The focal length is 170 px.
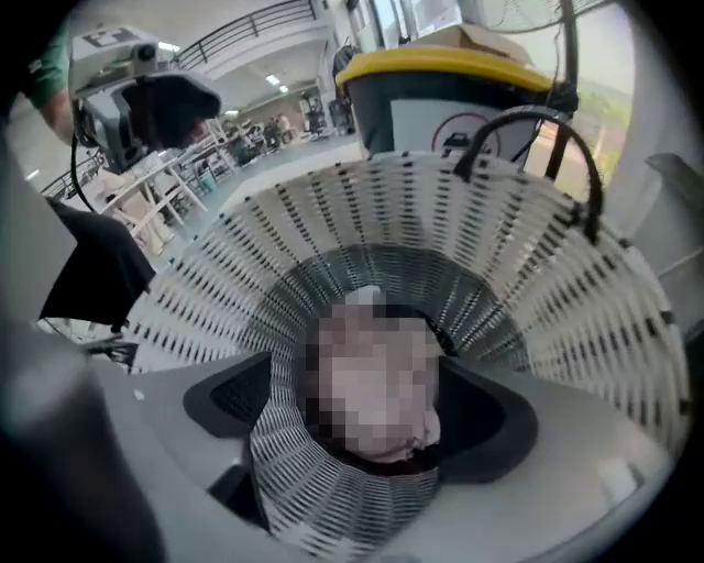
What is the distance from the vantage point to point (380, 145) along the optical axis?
0.792 feet

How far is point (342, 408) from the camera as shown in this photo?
254 mm

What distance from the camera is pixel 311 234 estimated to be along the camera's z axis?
0.844 feet

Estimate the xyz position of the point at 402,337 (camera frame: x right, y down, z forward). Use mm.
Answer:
(106, 120, 305)

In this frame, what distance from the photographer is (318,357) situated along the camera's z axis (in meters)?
0.311

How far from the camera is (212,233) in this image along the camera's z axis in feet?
0.589

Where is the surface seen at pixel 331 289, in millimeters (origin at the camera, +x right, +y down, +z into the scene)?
(-33, 29, 340)

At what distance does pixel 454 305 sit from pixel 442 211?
0.157 m

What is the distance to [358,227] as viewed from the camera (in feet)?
0.812

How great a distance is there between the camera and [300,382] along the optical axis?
0.296 metres

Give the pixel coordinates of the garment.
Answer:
(374, 381)

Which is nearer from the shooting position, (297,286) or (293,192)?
(293,192)

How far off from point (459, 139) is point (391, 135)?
0.355 feet

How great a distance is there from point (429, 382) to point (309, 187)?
37.8 cm

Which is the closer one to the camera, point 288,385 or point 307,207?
point 307,207

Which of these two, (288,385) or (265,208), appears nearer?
(265,208)

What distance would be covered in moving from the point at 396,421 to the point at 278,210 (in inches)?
15.23

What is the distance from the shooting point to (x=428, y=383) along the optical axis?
0.259 m
